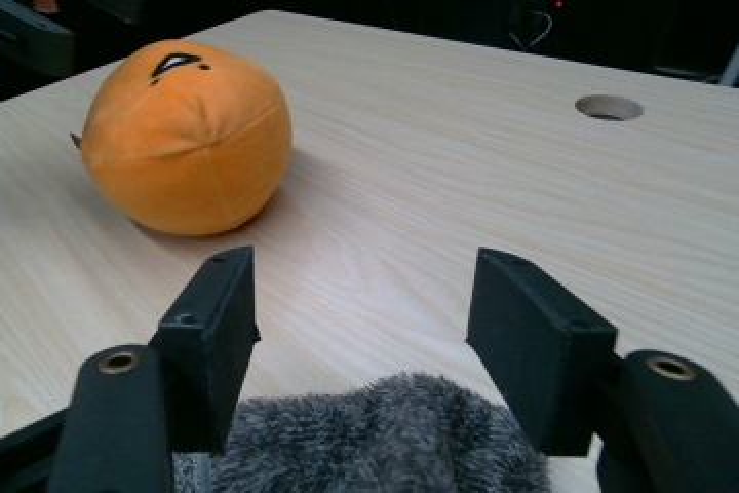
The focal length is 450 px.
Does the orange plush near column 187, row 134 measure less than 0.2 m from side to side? yep
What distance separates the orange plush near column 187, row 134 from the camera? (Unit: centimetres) 22.5 cm from the camera.
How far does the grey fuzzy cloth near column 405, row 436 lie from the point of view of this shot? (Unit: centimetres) Roughly 13.8 cm.
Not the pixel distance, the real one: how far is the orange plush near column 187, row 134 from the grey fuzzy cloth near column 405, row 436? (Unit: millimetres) About 172 mm.
